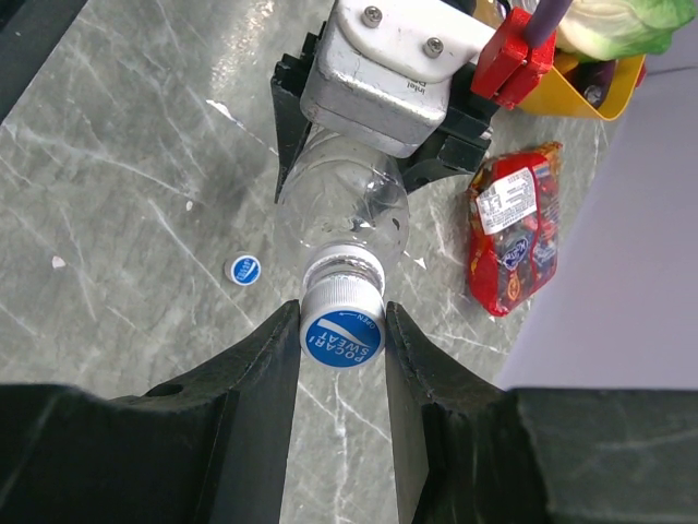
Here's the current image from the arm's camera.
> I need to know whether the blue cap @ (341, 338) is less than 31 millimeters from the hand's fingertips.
yes
